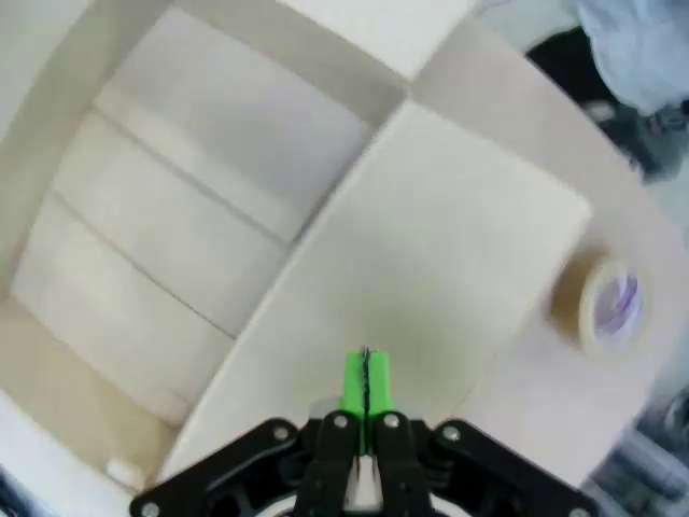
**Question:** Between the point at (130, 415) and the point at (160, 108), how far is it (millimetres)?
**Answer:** Approximately 285 millimeters.

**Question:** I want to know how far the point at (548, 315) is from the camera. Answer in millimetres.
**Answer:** Depth: 335 millimeters.

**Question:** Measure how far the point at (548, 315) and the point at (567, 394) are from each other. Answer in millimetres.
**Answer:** Around 99 millimeters.

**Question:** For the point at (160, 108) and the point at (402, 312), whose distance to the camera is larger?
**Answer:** The more distant is the point at (160, 108).

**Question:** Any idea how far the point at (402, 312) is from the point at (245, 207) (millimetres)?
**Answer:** ~166 millimeters

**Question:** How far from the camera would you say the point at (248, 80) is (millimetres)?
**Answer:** The point at (248, 80) sits about 306 millimeters away.

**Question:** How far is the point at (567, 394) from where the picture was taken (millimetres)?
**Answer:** It's roughly 348 millimeters from the lens.

